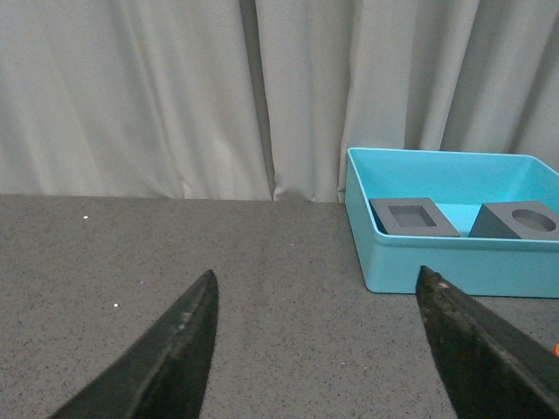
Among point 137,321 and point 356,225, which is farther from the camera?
point 356,225

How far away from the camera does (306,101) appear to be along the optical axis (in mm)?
526

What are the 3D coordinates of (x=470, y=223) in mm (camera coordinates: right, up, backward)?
(329, -16, -595)

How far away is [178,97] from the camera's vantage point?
54.2 cm

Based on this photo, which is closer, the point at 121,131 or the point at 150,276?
the point at 150,276

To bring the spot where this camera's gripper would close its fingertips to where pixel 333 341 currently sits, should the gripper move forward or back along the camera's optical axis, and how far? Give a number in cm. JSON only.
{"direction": "forward", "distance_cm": 28.9}

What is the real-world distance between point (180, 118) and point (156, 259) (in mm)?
228

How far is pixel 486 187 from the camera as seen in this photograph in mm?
624

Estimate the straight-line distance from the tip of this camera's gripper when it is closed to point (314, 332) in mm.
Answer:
322

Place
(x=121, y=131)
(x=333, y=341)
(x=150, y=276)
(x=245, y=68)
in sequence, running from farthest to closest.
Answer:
(x=121, y=131), (x=245, y=68), (x=150, y=276), (x=333, y=341)

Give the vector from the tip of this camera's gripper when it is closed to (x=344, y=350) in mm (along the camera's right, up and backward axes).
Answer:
(63, -128, -280)

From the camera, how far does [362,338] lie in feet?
1.297

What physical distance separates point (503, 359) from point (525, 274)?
17.42 inches

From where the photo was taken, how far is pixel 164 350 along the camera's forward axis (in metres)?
0.068

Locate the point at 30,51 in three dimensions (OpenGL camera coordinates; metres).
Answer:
(-0.361, 0.236, -0.501)

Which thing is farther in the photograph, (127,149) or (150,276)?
(127,149)

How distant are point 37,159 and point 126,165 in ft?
0.518

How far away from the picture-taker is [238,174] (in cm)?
61.6

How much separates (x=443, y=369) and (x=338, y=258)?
0.429 metres

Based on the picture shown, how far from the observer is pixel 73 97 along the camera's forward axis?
0.531 meters

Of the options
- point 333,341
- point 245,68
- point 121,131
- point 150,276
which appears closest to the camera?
point 333,341

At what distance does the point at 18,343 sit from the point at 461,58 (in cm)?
67.0

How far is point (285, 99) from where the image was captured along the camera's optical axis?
1.667ft

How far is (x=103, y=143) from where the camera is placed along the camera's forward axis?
0.571m

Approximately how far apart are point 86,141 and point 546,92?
76.1 cm

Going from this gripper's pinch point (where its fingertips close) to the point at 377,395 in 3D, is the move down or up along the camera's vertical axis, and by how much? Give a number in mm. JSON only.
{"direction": "down", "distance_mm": 157}

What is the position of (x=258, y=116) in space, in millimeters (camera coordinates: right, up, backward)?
(-32, 156, -556)
